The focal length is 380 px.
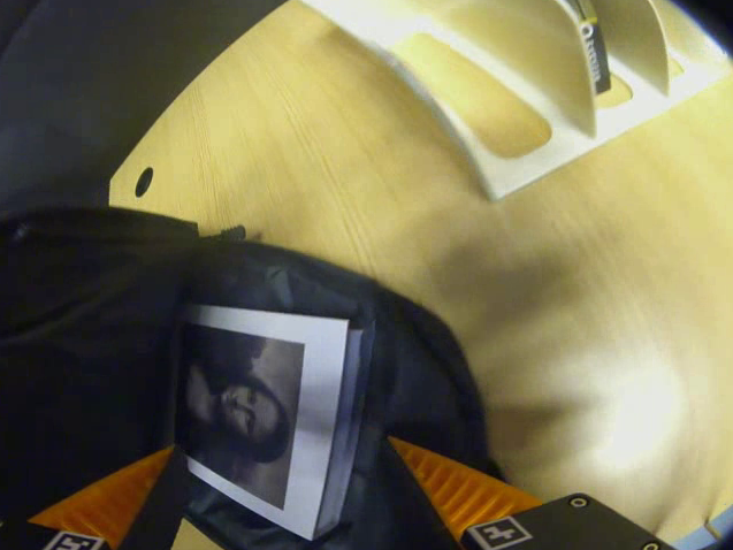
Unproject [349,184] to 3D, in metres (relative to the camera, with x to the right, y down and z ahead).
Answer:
(-0.010, -0.077, 0.273)

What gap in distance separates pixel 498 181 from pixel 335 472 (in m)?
0.220

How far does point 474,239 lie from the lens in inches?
8.45

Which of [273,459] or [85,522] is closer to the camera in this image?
[85,522]

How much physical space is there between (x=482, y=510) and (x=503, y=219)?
0.171 metres

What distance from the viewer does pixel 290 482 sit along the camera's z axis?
7.95 inches

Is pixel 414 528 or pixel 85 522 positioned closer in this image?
pixel 85 522

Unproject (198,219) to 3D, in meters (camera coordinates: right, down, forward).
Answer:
(-0.179, -0.072, 0.371)

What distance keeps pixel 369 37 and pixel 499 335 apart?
0.289 m

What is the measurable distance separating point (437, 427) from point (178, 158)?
1.545ft

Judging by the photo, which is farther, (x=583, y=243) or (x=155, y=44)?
(x=155, y=44)

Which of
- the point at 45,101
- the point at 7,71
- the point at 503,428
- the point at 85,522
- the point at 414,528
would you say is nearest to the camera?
the point at 85,522

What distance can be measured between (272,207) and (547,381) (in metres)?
0.259

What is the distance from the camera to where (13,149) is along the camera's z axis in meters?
0.371

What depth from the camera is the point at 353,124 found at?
28.3 centimetres

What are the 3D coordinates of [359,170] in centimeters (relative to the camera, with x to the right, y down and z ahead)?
(-0.2, -8.8, 27.0)

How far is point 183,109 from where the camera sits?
46.8 cm

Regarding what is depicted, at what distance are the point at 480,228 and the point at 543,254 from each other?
43 millimetres

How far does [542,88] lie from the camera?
0.202 metres

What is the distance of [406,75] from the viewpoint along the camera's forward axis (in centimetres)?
25.8

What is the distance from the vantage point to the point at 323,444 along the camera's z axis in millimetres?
196

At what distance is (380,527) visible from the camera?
18.1 centimetres

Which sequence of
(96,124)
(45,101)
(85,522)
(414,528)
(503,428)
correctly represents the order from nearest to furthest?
(85,522), (414,528), (503,428), (45,101), (96,124)
